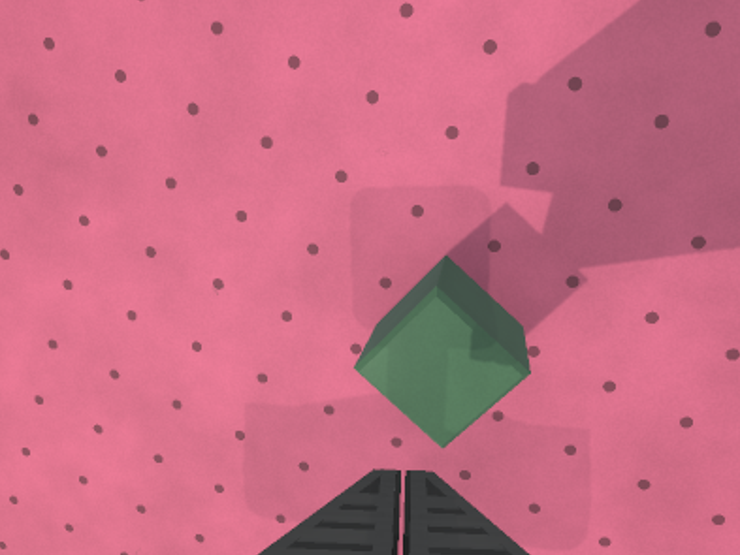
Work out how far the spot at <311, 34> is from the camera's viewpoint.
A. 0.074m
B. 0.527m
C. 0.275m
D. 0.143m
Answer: D
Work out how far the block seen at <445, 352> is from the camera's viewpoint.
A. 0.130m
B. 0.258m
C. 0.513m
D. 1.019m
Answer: A
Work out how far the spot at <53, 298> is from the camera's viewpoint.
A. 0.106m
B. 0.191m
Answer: B
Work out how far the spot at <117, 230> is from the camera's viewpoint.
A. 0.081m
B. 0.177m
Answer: B
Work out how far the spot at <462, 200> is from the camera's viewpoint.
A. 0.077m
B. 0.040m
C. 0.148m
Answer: C
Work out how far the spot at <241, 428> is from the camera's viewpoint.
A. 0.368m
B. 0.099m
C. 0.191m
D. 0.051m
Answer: C
